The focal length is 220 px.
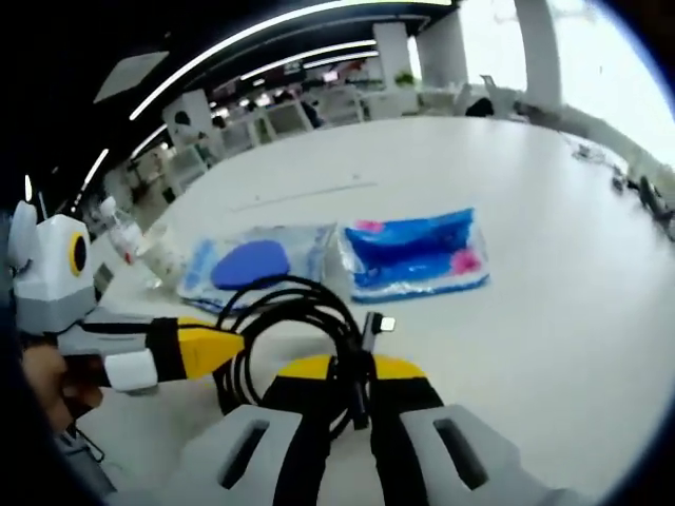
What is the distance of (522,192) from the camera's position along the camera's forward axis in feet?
0.884

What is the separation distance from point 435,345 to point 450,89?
3.436 meters

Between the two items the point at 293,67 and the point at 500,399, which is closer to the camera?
the point at 500,399

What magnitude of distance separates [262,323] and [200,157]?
9.783ft

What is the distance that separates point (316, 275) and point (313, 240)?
0.217 ft

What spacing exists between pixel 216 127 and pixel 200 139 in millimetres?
270

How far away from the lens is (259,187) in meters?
0.460

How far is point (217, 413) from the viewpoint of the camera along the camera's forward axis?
0.132 meters

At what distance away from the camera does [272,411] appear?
0.055m

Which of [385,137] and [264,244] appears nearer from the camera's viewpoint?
[264,244]

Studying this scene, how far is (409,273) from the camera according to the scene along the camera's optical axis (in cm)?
20.4

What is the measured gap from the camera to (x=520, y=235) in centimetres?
20.9

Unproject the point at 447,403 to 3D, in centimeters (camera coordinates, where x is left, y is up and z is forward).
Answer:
(-6.8, -10.0, 11.8)

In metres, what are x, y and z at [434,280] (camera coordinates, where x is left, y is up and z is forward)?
(-0.079, -0.022, 0.194)

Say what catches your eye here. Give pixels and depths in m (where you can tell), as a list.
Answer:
- cable (290, 316)
- blue pouch (413, 253): 0.209 m
- mask pack (253, 264): 0.245 m

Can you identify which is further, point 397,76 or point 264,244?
point 397,76

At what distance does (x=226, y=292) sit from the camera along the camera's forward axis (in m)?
0.230

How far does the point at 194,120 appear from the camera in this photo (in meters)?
3.501
